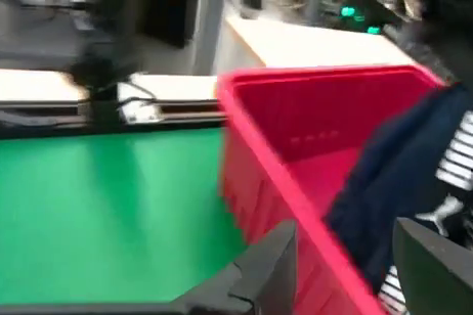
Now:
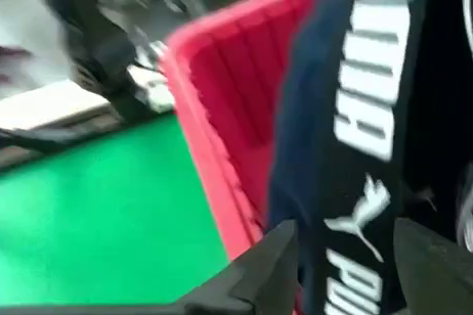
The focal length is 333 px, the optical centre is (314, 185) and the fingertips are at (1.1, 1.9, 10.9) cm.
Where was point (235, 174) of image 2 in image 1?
[291, 175]
